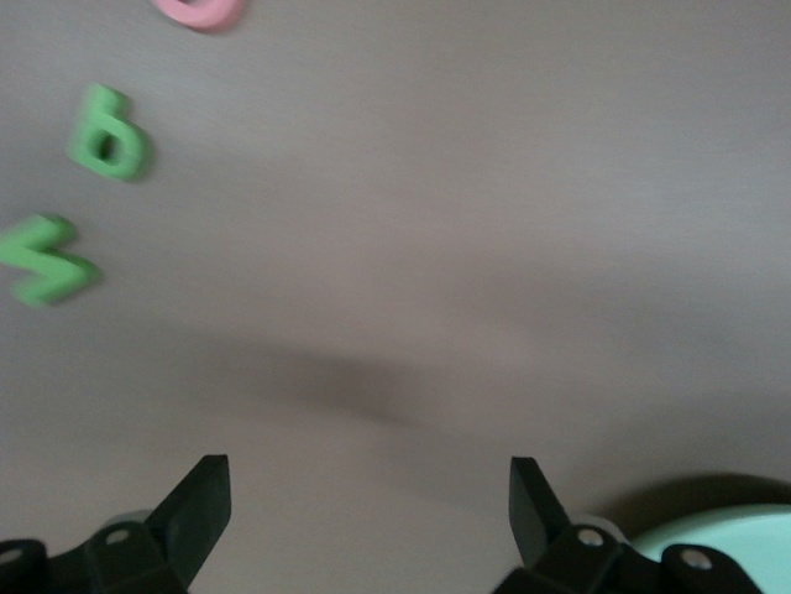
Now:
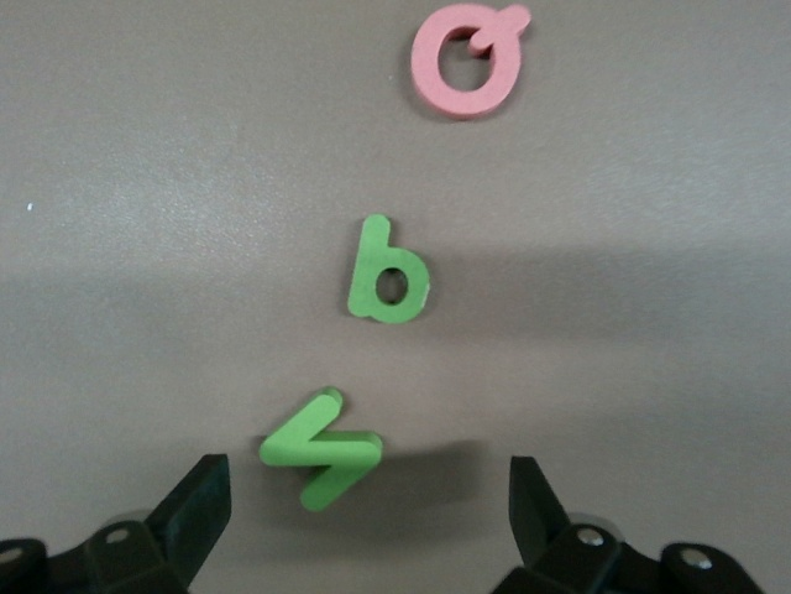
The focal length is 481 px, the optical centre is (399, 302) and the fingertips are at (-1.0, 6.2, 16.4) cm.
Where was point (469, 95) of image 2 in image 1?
[188, 8]
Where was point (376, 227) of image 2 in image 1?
[98, 96]
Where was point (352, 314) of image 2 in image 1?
[71, 160]
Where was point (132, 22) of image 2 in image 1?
out of view
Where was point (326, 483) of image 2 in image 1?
[35, 284]
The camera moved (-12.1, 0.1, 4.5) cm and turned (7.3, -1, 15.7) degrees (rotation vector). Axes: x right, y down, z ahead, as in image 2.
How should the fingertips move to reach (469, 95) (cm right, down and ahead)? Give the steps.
Same point in image 1: (188, 8)
Lens distortion: small
Without the rotation = (188, 8) rotated by (-7.3, 1, -15.7) degrees = (151, 148)
Parallax in x = 151 - 469 = -318 px
Pixels from centre = 151 - 399 = -248 px
Depth = (focal length · move right - pixels from centre · move ahead) / parallax = (481 · (-12.1) - (-248) · 4.5) / (-318) = (-5820.1 - (-1116)) / (-318) = -4704.1 / (-318) = 14.8 cm
Right of the camera = (x - centre x) · depth / focal length = (469 - 399) · 14.8 / 481 = 2.2 cm
Down from the camera = (y - centre y) · depth / focal length = (95 - 302) · 14.8 / 481 = -6.4 cm
From the fingertips = (right, down, depth) - fingertips = (2.2, -6.4, 14.8) - (-1.0, 6.2, 16.4) = (3.2, -12.6, -1.6) cm
Would the fingertips close on that exact spot? no
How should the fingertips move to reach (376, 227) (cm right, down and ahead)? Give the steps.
Same point in image 1: (98, 96)
Lens distortion: small
Without the rotation = (98, 96) rotated by (-7.3, 1, -15.7) degrees = (85, 249)
Parallax in x = 85 - 376 = -291 px
Pixels from centre = 85 - 399 = -314 px
Depth = (focal length · move right - pixels from centre · move ahead) / parallax = (481 · (-12.1) - (-314) · 4.5) / (-291) = (-5820.1 - (-1413)) / (-291) = -4407.1 / (-291) = 15.1 cm
Right of the camera = (x - centre x) · depth / focal length = (376 - 399) · 15.1 / 481 = -0.7 cm
Down from the camera = (y - centre y) · depth / focal length = (227 - 302) · 15.1 / 481 = -2.4 cm
From the fingertips = (right, down, depth) - fingertips = (-0.7, -2.4, 15.1) - (-1.0, 6.2, 16.4) = (0.3, -8.6, -1.3) cm
Would the fingertips close on that exact spot? no
